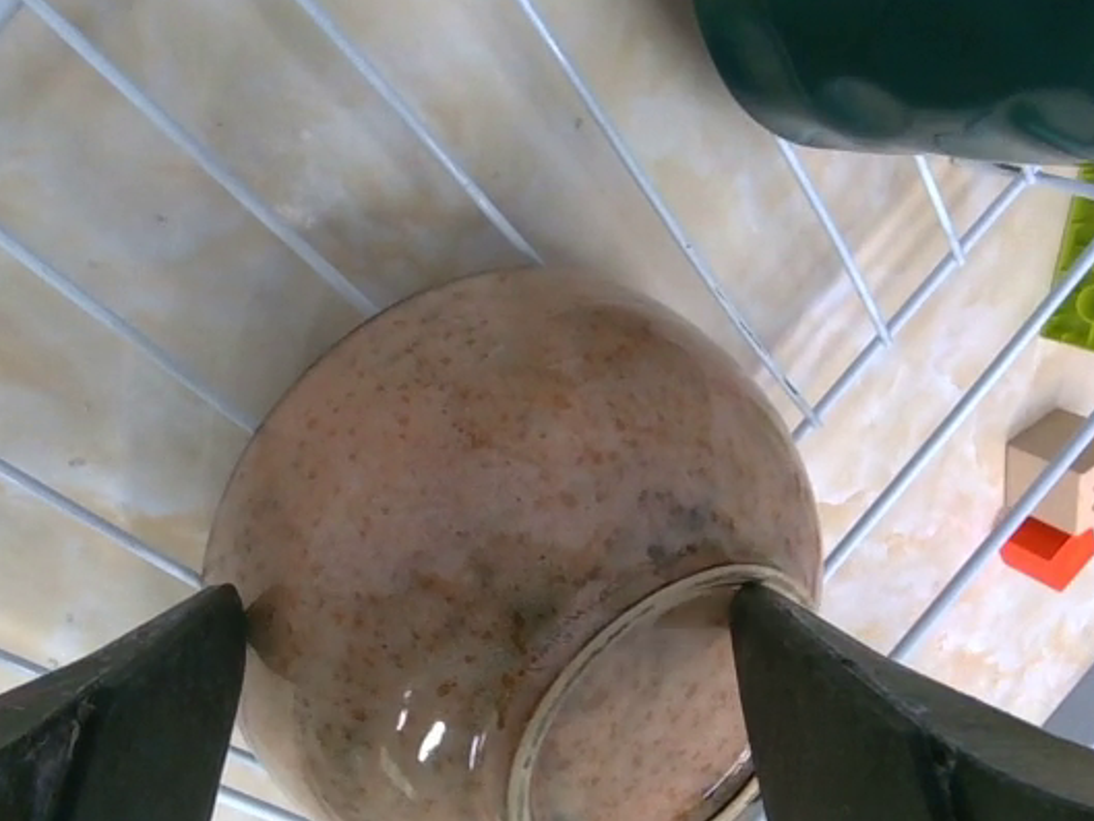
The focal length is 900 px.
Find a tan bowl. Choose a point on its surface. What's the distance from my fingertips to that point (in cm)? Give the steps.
Where the fingertips would meet: pixel (489, 603), depth ~ 14.9 cm
Tan bowl: pixel (515, 489), depth ~ 12.8 cm
Forward = object depth - fingertip depth = 12.8 - 14.9 = -2.1 cm
Right of the fingertips ~ 0.4 cm
Down from the fingertips ~ -1.9 cm
Total distance = sqrt(forward**2 + right**2 + down**2) = sqrt((-2.1)**2 + 0.4**2 + (-1.9)**2) = 2.9 cm
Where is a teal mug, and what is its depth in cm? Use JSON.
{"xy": [985, 69], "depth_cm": 13.5}
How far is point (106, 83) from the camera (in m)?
0.154
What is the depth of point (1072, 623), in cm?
42.4
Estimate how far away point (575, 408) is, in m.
0.133
